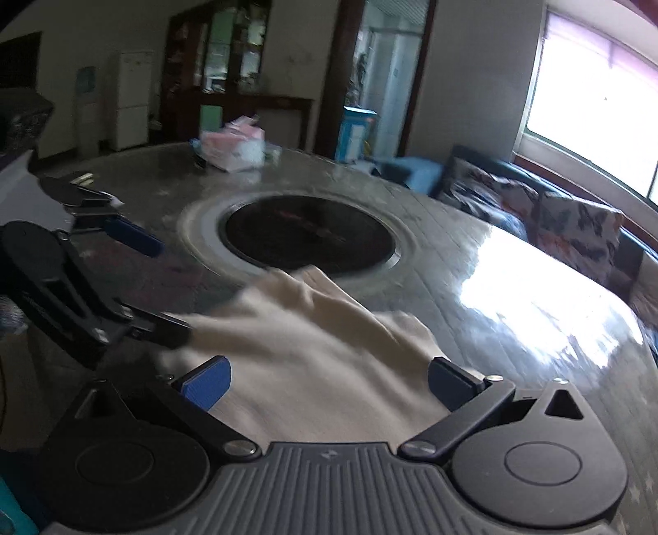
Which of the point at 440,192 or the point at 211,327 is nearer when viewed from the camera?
the point at 211,327

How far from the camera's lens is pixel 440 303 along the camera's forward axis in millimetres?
301

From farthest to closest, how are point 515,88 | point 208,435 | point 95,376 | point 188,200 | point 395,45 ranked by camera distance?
1. point 395,45
2. point 515,88
3. point 188,200
4. point 95,376
5. point 208,435

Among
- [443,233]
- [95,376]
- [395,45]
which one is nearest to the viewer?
[95,376]

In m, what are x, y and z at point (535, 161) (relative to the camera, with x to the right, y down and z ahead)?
(1.786, -1.071, 2.041)

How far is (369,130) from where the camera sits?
13.045 ft

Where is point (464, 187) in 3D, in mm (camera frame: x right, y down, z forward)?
(846, -614, 1707)

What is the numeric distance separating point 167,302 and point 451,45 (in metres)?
2.418

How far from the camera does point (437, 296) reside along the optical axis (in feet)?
1.016

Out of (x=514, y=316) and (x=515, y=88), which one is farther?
(x=515, y=88)

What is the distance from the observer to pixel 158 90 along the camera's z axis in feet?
11.543

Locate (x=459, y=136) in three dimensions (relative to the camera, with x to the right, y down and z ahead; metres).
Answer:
(0.938, -1.070, 1.872)

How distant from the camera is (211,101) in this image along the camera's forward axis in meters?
2.504

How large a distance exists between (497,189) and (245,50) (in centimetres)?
310.5

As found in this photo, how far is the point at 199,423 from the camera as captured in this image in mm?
67

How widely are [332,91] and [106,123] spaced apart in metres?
3.440

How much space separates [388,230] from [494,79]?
2.036 m

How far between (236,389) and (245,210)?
0.314m

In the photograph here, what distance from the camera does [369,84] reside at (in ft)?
12.563

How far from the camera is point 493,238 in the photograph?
20.00 inches

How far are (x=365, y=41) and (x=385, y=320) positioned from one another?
454.6 cm

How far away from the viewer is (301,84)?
7.796 ft
